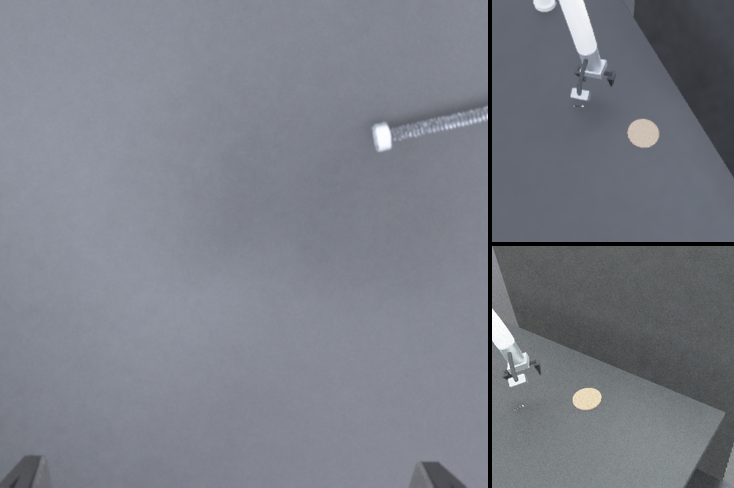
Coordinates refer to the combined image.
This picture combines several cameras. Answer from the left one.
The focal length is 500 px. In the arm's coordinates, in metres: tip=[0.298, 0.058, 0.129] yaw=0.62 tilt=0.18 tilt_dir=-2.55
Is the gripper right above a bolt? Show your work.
Bolt: at (434, 125)
Spot straight below the gripper: (248, 323)
Offset right in the image ~ 0.046 m
Offset up in the image ~ 0.077 m
Image right, in the arm's axes = (cos(yaw), sin(yaw)) = (cos(0.62), sin(0.62)) = (0.814, 0.581)
Image up, in the arm's axes = (-sin(yaw), cos(yaw)) = (-0.581, 0.814)
Move = offset right * image right + offset up * image up = 0.046 * (0.814, 0.581) + 0.077 * (-0.581, 0.814) = (-0.007, 0.089) m
Target = tip + move = (0.298, 0.058) + (-0.007, 0.089) = (0.291, 0.147) m
Distance to move = sqrt((-0.007)**2 + 0.089**2) = 0.089 m
Lined up (within 0.02 m)? 0.089 >= 0.02, so no
